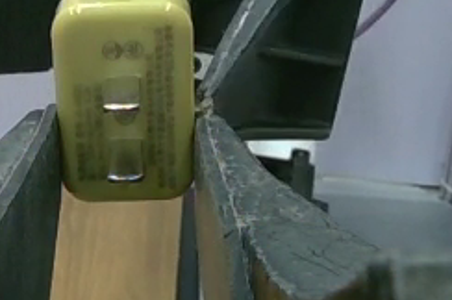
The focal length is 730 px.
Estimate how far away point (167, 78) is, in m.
0.137
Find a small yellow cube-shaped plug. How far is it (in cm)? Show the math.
Location: (121, 23)
Edges: (57, 84), (192, 80)
Span in the image = √((192 − 57)² + (84 − 80)²) = 135 px
True span ≈ 2.5 cm
Distance from the camera = focal length × true span ÷ span in the image = 730 × 2.5 ÷ 135 = 13.5 cm
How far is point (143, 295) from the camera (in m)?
0.622
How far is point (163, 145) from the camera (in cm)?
14.1
